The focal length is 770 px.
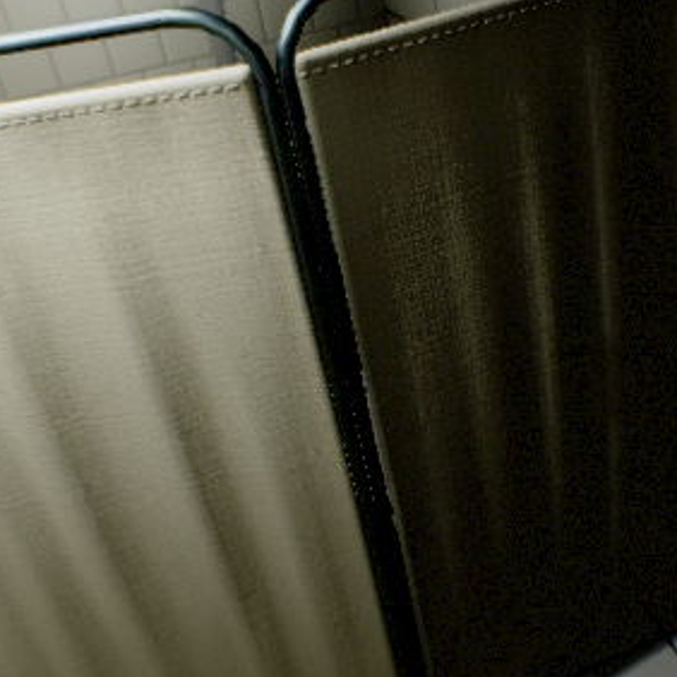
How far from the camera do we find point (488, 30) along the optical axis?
107 centimetres

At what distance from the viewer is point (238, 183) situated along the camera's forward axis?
42.1 inches

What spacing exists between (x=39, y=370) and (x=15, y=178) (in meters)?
0.32

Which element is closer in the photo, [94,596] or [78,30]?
[78,30]

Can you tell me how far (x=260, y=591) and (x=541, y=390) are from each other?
657 millimetres

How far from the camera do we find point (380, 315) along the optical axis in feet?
4.07

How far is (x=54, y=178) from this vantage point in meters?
1.08

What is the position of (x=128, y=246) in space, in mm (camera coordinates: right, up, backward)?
(-303, 141, -1134)

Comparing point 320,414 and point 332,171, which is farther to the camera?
point 320,414

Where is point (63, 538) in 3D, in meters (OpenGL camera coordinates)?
(-0.49, -0.35, -1.49)

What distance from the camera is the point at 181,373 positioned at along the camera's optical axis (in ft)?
4.16

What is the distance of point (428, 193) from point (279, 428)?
46 centimetres

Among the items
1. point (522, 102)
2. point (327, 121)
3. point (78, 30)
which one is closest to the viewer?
point (78, 30)

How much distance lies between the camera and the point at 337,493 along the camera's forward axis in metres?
1.41

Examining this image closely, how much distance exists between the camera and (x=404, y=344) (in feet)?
4.22

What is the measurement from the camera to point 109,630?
5.39 ft

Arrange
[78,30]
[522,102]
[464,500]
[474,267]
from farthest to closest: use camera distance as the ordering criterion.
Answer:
[464,500] > [474,267] > [522,102] > [78,30]

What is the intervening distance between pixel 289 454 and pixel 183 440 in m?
0.18

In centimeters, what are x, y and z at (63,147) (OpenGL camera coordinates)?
(-37, 27, -105)

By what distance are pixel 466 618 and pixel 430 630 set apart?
8 cm

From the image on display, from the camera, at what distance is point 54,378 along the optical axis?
1.28 meters

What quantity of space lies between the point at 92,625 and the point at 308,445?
63cm
